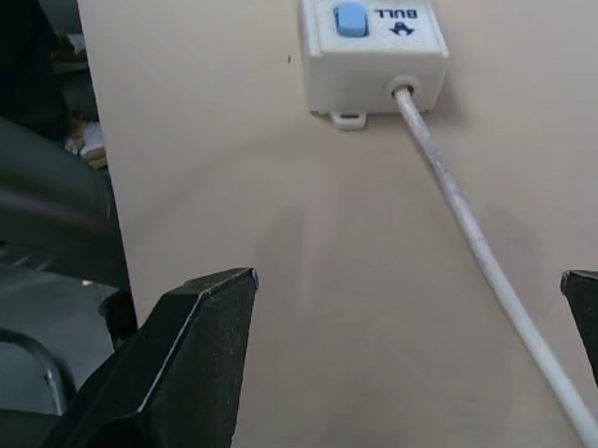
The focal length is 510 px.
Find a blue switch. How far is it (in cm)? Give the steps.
Pixel: (350, 18)
Edge pixels: (334, 22), (366, 17)
Apparent size = √((366 - 334)² + (22 - 17)²) = 32 px
Physical size ≈ 1.4 cm
Depth = focal length · physical size / apparent size = 510 · 1.4 / 32 = 22.3 cm
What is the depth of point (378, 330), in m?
0.19
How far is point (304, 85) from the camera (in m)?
0.25
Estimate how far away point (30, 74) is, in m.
0.87
